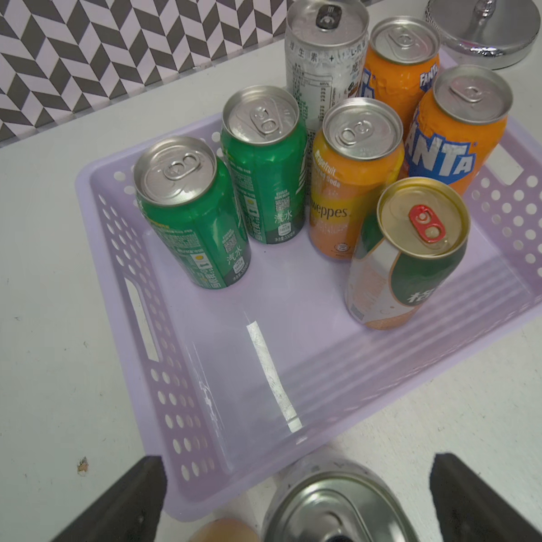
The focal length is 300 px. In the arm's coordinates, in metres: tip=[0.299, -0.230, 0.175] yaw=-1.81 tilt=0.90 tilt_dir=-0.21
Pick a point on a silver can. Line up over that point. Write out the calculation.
Silver can: pixel (335, 507)
Spot straight below the gripper: (290, 450)
Gap right in the picture ≈ 0.018 m
Gap up in the picture ≈ -0.014 m
Picture right, in the arm's axes = (cos(yaw), sin(yaw)) = (cos(-1.81), sin(-1.81)) = (-0.237, -0.972)
Picture up, in the arm's axes = (-sin(yaw), cos(yaw)) = (0.972, -0.237)
Move = gap right * picture right + gap up * picture up = 0.018 * (-0.237, -0.972) + (-0.014) * (0.972, -0.237) = (-0.018, -0.014) m
New position = tip + move = (0.299, -0.230) + (-0.018, -0.014) = (0.281, -0.244) m
Length of the move = sqrt((-0.018)^2 + (-0.014)^2) = 0.023 m
Lined up to begin with (within 0.02 m)? 0.023 >= 0.02, so no
